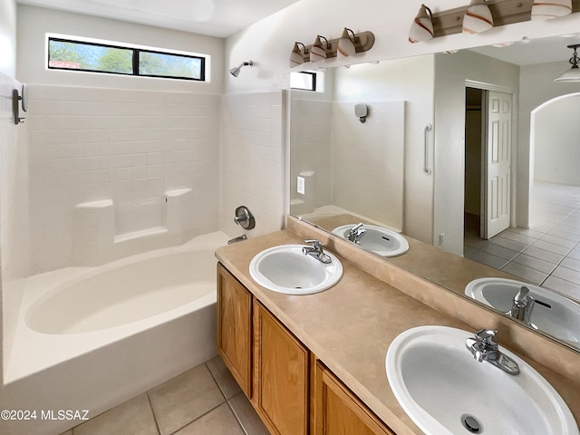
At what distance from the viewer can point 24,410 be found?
1589mm

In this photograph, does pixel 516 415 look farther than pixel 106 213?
No

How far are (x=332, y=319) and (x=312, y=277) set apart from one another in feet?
1.98

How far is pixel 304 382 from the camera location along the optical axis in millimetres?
1284

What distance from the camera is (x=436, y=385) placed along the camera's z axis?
1.09m

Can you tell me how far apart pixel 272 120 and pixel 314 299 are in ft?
4.72

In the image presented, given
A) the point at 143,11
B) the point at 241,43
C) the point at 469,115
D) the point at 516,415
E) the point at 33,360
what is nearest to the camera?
the point at 516,415

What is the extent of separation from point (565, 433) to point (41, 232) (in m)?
3.05

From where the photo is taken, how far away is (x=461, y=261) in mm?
1390

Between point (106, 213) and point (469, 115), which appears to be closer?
point (469, 115)

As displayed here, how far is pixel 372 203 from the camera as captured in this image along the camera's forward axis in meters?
1.81

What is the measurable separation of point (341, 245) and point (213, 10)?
1843 mm

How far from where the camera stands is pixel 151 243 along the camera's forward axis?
293cm

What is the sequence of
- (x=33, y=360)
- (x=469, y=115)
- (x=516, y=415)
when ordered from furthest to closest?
(x=33, y=360), (x=469, y=115), (x=516, y=415)

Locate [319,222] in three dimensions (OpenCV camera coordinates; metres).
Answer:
(0.20, 0.03, 2.14)

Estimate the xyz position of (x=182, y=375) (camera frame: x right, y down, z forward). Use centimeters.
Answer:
(-70, 104, 212)

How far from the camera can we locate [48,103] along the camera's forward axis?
7.57 ft

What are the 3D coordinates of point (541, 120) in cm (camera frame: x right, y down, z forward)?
(94, -36, 120)

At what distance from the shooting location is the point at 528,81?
3.87 feet

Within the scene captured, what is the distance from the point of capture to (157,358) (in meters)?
2.01

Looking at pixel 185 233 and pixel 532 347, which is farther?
pixel 185 233

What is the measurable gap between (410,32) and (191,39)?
2.20 meters

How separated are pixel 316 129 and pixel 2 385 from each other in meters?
2.14
